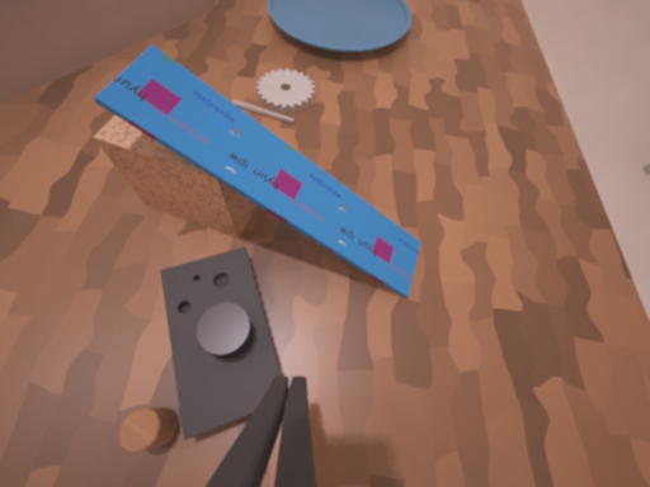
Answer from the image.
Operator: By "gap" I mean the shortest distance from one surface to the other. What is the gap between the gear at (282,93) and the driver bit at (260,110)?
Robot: ~0.4 centimeters.
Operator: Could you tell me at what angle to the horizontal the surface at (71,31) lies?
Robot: ~90°.
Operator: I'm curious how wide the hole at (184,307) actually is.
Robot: ~0.8 centimeters.
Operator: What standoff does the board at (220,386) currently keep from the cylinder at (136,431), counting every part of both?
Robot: ~0.7 centimeters.
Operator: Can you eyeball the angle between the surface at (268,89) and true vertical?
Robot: ~89°.
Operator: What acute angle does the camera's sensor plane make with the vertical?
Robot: ~62°.
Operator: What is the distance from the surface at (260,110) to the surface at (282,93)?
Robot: ~2.9 centimeters.
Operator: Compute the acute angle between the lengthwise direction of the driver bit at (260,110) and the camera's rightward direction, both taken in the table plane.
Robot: ~20°.
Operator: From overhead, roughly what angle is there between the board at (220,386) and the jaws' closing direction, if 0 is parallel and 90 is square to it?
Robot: ~69°.
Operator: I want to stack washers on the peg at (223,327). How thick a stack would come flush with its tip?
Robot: ~1.9 centimeters.
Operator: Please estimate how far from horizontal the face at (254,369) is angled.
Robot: ~0°.
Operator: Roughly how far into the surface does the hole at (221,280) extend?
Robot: ~0.5 centimeters.
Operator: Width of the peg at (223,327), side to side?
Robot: ~2.8 centimeters.
